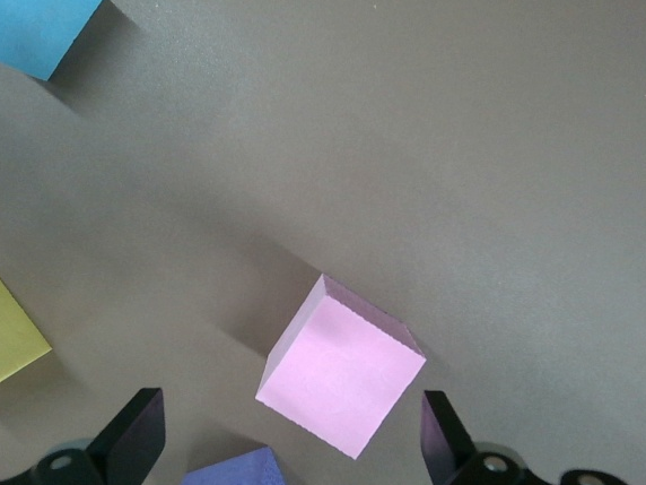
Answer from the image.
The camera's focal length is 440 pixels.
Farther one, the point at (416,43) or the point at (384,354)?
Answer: point at (416,43)
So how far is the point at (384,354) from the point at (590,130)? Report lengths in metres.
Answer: 0.179
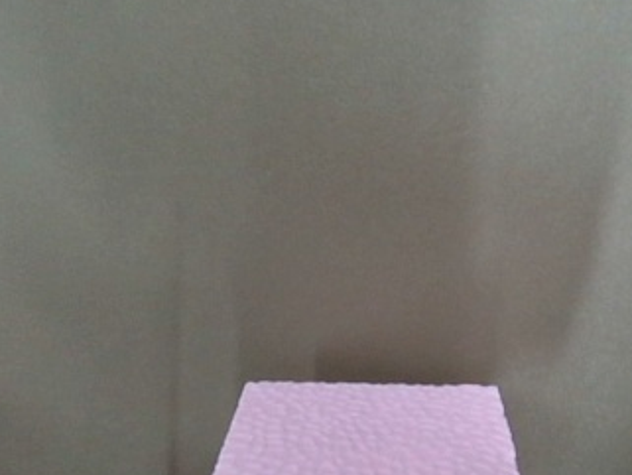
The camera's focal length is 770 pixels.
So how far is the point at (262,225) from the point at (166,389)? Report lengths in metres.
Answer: 0.050
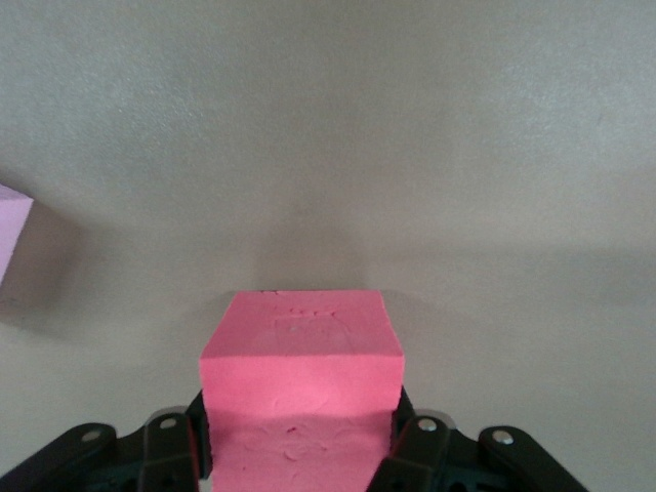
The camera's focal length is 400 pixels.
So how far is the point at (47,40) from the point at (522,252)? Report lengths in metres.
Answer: 0.220
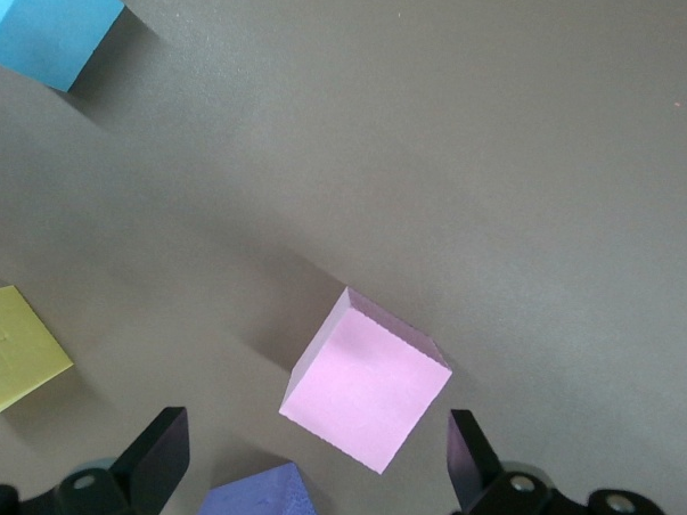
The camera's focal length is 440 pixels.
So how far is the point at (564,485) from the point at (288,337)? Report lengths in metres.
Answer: 0.199
